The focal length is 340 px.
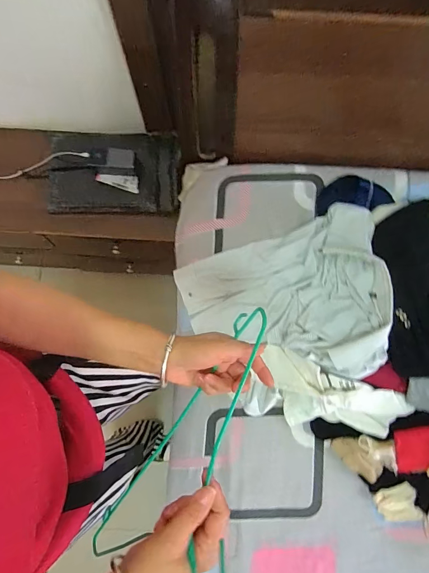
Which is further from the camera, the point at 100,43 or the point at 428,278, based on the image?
the point at 100,43

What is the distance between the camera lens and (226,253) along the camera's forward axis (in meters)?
0.90

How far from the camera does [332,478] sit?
0.74 metres

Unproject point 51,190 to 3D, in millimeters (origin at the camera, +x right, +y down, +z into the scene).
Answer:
(-468, -263, 1044)

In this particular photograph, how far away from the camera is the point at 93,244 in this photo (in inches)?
44.18

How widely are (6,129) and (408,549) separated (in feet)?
5.10

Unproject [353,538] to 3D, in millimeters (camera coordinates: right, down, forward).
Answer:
(328, 597, 718)

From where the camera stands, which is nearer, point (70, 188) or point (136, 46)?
point (136, 46)

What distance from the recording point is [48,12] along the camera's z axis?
2.790ft

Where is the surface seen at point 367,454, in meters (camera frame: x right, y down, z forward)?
(0.343, 0.379, 0.703)

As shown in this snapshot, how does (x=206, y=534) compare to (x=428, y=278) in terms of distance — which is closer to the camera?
(x=206, y=534)

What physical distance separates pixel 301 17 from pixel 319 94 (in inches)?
5.87

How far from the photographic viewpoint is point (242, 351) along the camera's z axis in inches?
15.27

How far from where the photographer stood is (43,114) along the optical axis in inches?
42.08

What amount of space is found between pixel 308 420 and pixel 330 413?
0.06 metres

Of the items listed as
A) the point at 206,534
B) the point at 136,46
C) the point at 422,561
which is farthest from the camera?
the point at 136,46

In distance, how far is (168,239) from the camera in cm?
100.9

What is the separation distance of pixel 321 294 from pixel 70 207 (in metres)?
0.75

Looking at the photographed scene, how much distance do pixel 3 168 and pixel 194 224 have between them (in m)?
0.59

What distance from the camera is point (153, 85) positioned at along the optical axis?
3.107 feet

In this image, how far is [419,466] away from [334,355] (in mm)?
312

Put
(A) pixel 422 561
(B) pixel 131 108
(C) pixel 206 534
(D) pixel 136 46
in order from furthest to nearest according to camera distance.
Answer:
(B) pixel 131 108
(D) pixel 136 46
(A) pixel 422 561
(C) pixel 206 534

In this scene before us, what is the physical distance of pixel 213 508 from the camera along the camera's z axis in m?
0.30
